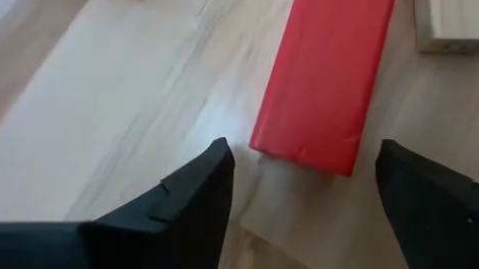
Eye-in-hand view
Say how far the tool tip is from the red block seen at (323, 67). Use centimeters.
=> 3.2
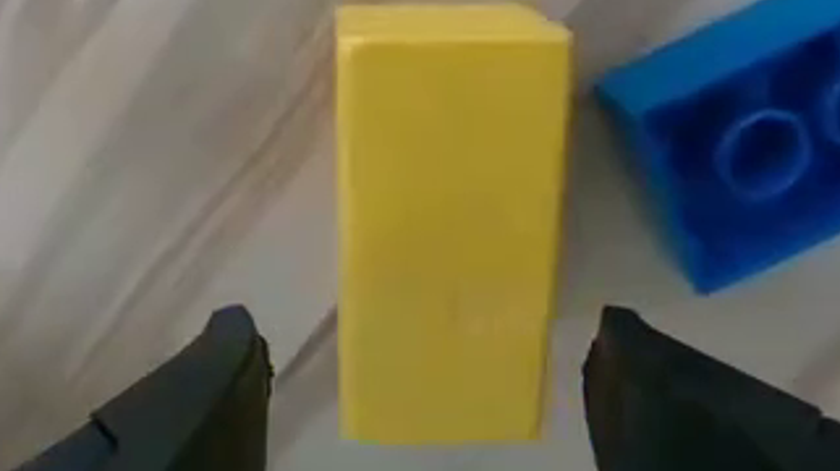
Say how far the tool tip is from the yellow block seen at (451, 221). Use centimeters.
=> 1.8
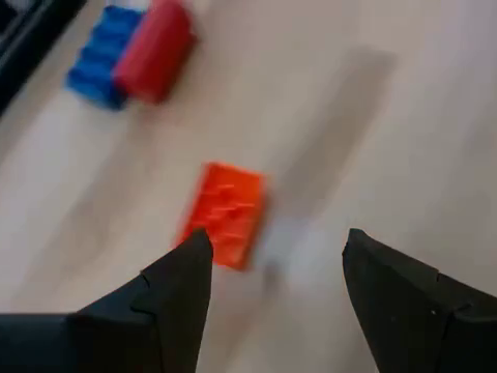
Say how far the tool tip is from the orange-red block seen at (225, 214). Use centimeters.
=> 5.4
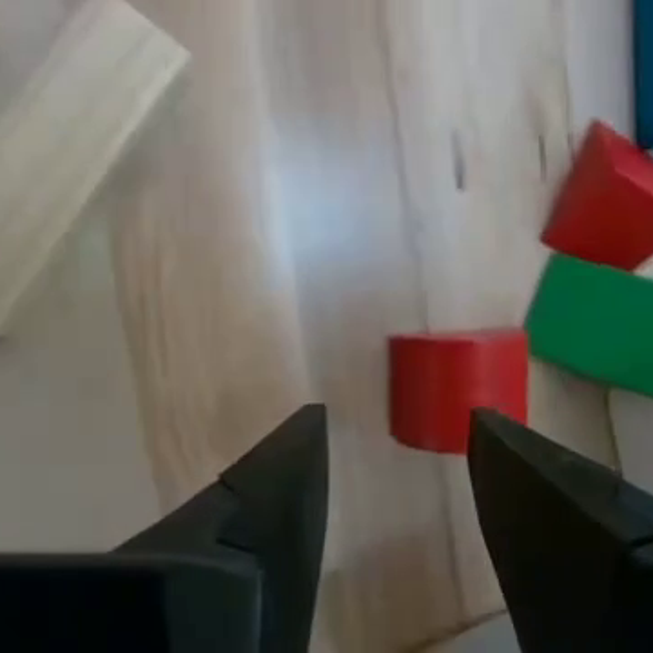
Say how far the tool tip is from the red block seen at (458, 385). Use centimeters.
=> 4.2
